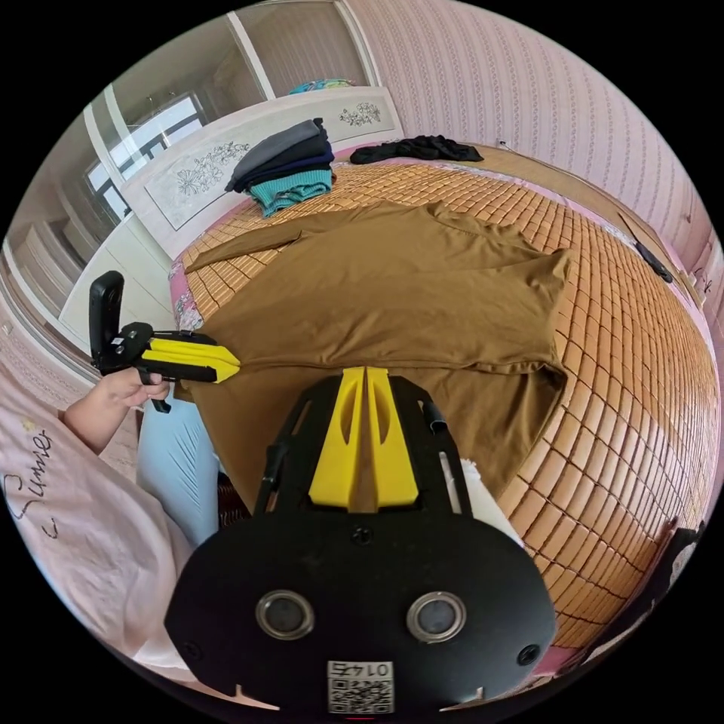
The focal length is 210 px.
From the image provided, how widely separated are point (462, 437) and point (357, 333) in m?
0.132

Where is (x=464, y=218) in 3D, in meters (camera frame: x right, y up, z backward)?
(0.174, 0.259, -0.287)

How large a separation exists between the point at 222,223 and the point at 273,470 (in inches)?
41.10

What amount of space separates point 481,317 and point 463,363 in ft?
0.189

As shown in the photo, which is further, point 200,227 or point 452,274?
point 200,227

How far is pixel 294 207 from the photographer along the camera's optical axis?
0.474m

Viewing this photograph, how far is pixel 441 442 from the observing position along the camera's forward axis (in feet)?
0.240

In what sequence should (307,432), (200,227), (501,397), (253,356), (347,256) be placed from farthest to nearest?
(200,227), (347,256), (253,356), (501,397), (307,432)

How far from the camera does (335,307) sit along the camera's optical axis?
0.236m

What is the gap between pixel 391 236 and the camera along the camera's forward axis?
0.301 metres

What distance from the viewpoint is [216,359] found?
0.686ft

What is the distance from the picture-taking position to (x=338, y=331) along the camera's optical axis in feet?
0.699

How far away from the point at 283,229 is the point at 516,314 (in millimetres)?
474

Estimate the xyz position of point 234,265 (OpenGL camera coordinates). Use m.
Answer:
(-0.279, 0.221, -0.376)

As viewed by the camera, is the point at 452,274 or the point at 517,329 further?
the point at 452,274

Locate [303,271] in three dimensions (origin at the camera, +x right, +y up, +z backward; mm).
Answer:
(-90, 145, -292)

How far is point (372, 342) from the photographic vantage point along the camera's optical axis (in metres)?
0.195

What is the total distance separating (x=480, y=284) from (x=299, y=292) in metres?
0.233

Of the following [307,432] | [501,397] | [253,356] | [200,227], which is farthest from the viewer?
[200,227]

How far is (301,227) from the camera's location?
1.249ft

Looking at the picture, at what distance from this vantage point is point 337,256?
0.295m

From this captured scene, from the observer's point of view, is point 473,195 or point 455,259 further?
point 473,195
